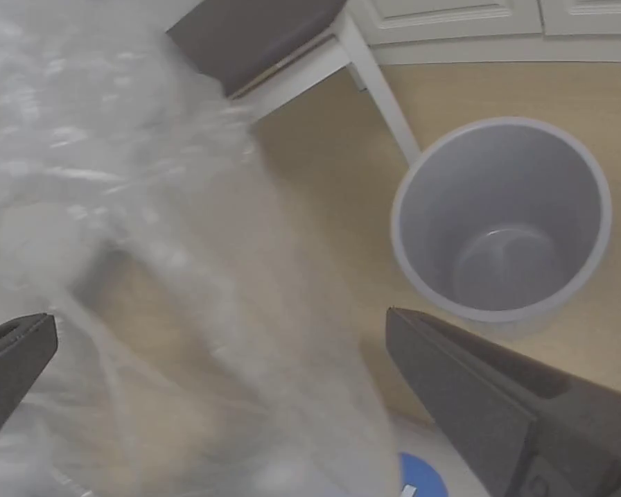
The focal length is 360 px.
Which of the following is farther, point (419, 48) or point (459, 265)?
point (419, 48)

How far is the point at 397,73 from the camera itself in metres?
0.839

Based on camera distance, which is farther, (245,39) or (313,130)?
(313,130)

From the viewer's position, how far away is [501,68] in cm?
69.0

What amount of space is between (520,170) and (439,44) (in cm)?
43.4

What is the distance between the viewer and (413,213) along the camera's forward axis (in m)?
0.456

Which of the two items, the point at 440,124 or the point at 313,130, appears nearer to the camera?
the point at 440,124

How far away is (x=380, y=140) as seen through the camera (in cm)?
78.5

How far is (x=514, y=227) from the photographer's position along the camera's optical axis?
0.562 metres

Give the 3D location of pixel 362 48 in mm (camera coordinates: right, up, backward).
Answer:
(74, 234, -397)

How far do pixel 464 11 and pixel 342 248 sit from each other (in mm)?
523

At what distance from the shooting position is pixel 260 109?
1.418 ft

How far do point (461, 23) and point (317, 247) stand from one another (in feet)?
1.771

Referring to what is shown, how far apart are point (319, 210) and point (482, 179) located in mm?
378

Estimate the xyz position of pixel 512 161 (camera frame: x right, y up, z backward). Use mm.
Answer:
(262, 94, -442)

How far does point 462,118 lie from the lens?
2.309 feet

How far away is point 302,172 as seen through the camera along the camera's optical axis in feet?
2.845

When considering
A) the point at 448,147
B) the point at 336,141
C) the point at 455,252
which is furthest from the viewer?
the point at 336,141

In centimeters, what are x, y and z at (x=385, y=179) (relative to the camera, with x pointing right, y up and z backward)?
(15.5, 13.4, -74.2)

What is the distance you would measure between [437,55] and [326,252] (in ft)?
1.676

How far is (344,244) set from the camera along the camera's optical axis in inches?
28.82

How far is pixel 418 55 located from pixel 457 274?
51.5cm

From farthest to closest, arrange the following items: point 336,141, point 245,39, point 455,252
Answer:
point 336,141 → point 455,252 → point 245,39
